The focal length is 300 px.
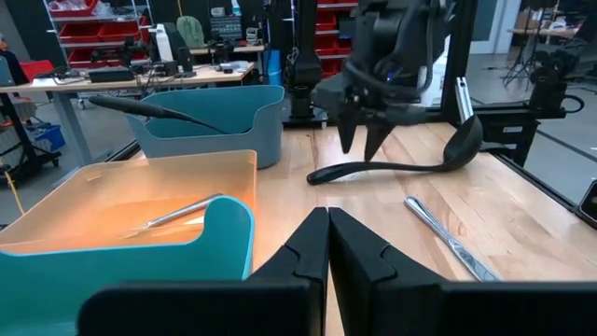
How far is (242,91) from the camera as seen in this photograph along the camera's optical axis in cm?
63.8

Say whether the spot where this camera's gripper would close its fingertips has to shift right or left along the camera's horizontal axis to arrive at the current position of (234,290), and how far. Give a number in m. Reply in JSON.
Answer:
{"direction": "left", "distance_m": 0.018}

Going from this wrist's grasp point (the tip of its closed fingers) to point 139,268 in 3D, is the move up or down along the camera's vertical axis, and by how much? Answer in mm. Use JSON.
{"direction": "down", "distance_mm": 67}

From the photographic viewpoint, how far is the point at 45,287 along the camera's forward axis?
264 millimetres

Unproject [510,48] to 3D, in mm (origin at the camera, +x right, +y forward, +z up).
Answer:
(3702, 5272, 2170)

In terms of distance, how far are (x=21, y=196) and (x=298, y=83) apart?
9.310 ft

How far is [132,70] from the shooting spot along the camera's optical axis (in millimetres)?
2288

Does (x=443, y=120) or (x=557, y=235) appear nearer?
(x=557, y=235)

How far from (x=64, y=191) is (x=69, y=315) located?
0.192 meters

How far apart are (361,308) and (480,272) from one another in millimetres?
312

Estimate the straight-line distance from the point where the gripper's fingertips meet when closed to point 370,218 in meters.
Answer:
0.314

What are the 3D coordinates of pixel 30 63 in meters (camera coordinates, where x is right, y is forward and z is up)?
(-2.072, 2.288, 0.819)

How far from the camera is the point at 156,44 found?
2719 mm

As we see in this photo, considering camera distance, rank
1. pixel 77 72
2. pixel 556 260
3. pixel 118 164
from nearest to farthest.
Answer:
pixel 556 260, pixel 118 164, pixel 77 72

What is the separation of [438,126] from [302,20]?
1.350 ft

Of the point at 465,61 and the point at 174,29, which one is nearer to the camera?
the point at 465,61

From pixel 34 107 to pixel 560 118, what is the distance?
12.553 feet

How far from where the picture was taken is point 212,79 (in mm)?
2159

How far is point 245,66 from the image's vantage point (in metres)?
2.470

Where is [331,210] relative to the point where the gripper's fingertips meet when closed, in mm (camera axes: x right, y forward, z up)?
(0, -6, 6)

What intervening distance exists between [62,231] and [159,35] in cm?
277.4

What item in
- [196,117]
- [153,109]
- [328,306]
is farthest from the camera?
[196,117]

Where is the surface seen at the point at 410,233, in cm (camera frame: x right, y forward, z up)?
(13.7, 37.7, -7.8)

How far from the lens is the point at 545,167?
2.473 metres

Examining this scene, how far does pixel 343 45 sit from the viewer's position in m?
4.530

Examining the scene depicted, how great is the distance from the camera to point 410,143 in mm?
650
